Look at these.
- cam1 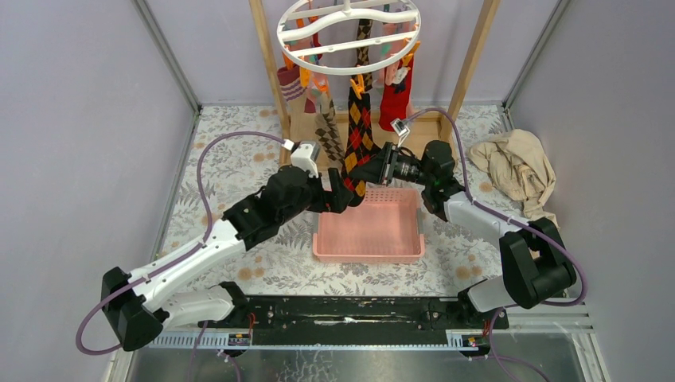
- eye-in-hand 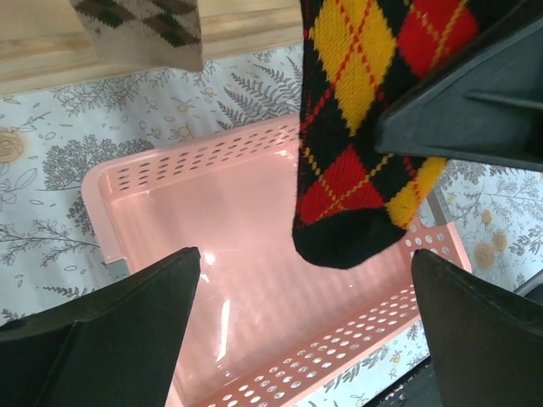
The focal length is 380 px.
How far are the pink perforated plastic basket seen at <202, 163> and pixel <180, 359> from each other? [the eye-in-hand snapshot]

170 mm

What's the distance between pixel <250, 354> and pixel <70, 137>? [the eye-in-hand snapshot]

247 mm

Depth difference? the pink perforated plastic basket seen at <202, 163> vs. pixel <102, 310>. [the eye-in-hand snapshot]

252 mm

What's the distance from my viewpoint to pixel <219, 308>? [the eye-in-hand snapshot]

348 mm

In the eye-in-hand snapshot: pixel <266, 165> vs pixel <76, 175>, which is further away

pixel <266, 165>

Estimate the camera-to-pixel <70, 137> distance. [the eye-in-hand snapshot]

339 mm

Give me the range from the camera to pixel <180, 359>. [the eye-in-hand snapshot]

329 mm

